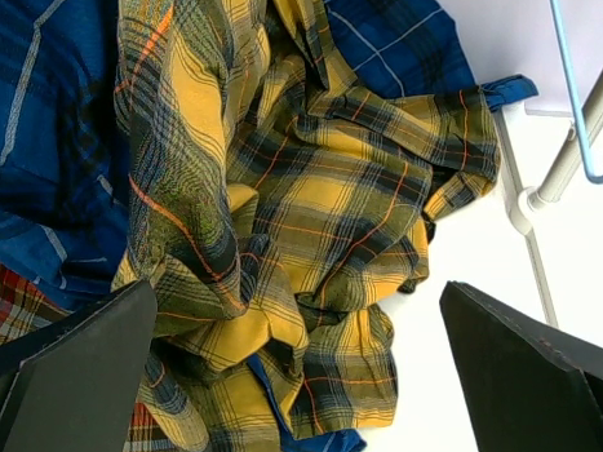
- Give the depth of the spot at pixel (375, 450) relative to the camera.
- ~43.1 centimetres
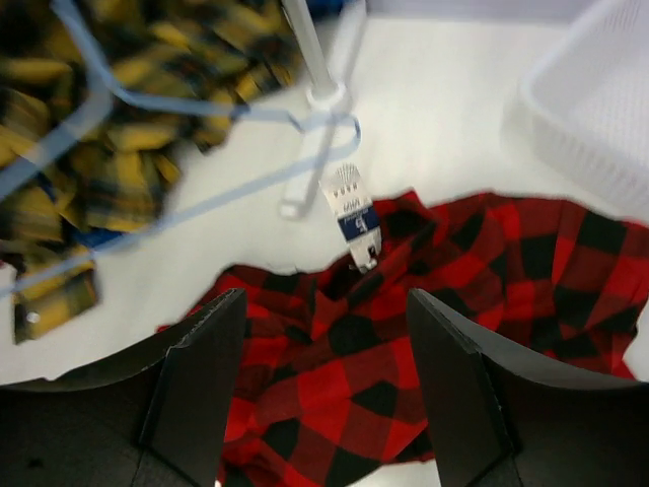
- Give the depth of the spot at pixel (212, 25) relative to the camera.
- ~55.7 centimetres
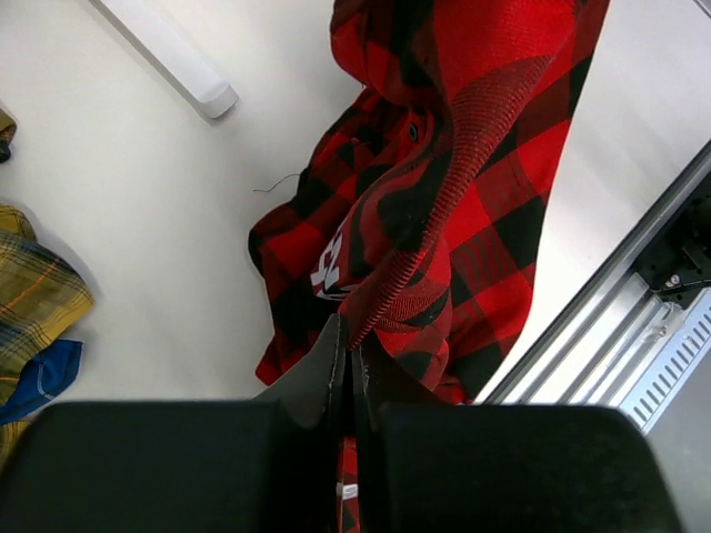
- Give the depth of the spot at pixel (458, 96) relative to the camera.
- ~10.3 centimetres
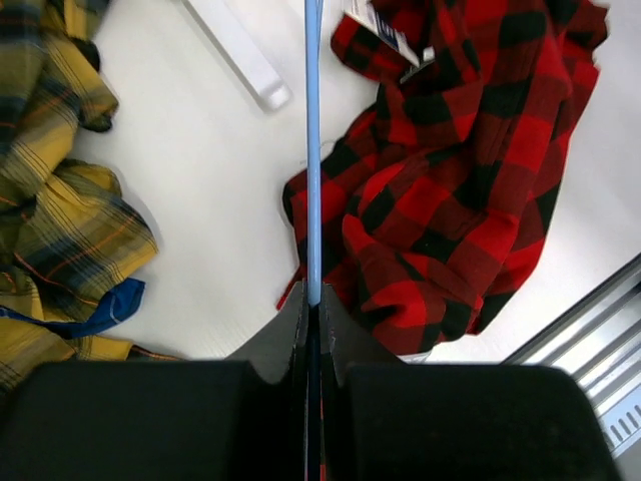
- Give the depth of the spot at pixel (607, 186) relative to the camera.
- ~42.6 centimetres
